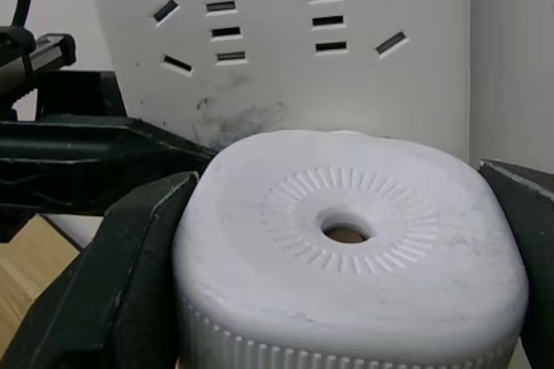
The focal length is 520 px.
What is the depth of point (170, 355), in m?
0.08
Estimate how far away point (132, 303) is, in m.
0.07
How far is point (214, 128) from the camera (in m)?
0.12
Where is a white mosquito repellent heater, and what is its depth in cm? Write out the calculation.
Pixel: (350, 263)
Edges: (177, 290), (528, 290)
Size in the image = 528 − 177 = 351 px
Real size ≈ 5.1 cm
Depth = focal length × real size ÷ size in the image = 520 × 5.1 ÷ 351 = 7.6 cm
